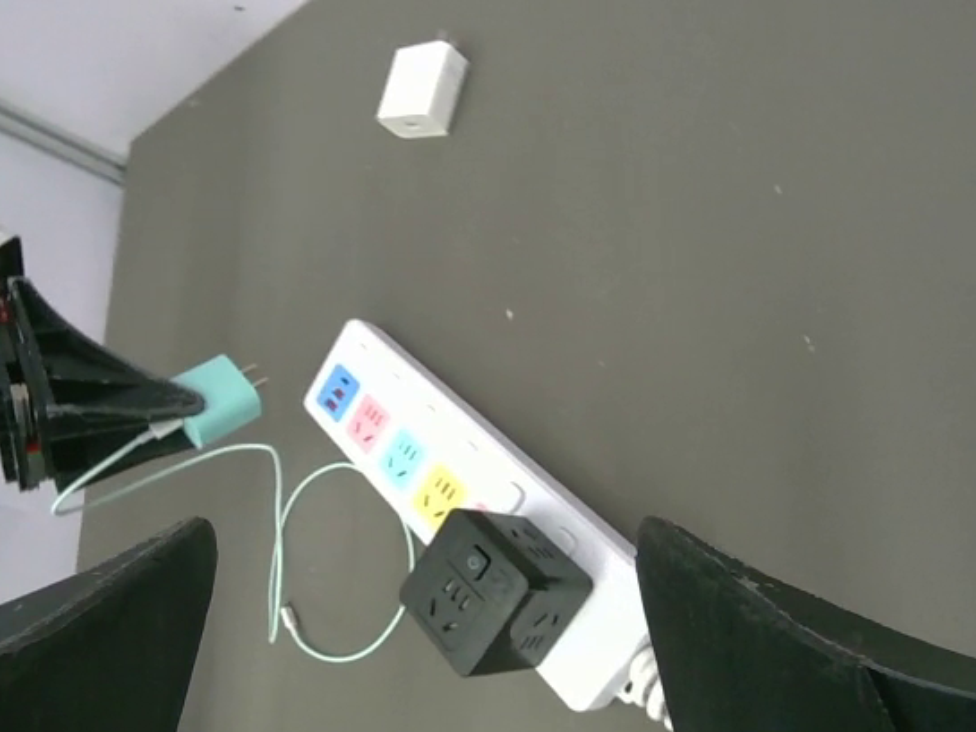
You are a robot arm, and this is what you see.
1. If the image were rotated 90 degrees counterclockwise, would the plug @ [224, 401] be above or below the strip @ [586, 672]?
Below
2. If this photo were flipped horizontally, which side of the plug @ [224, 401] would the strip @ [586, 672] appear on, left or right?
Left
